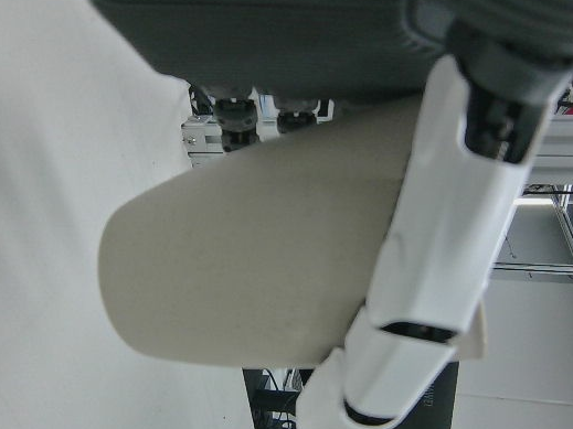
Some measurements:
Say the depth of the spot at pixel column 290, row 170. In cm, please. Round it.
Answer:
Roughly 11 centimetres
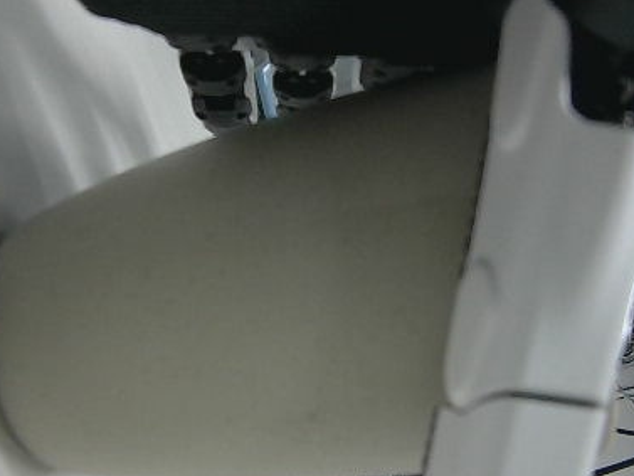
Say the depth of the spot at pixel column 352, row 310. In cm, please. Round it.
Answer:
Roughly 11 centimetres
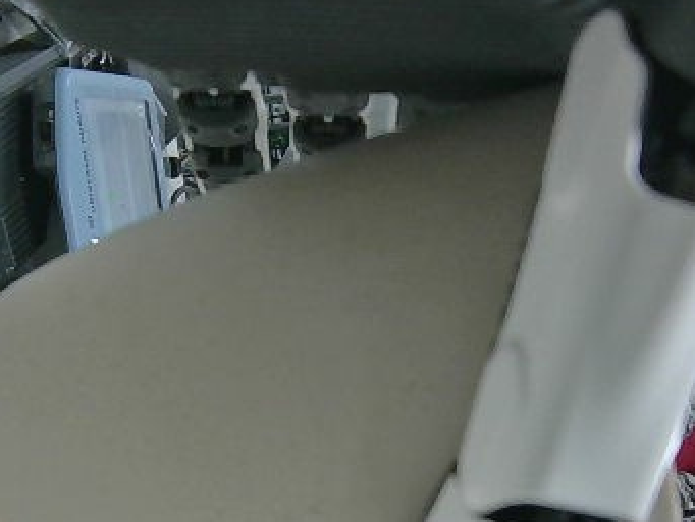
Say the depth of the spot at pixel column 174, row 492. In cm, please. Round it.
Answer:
Roughly 11 centimetres
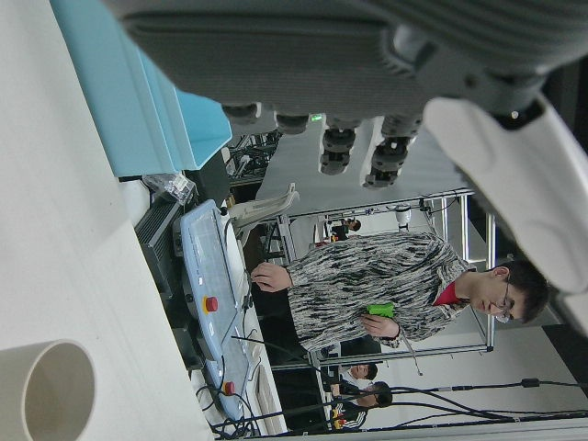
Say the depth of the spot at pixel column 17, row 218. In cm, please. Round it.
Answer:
Roughly 42 centimetres
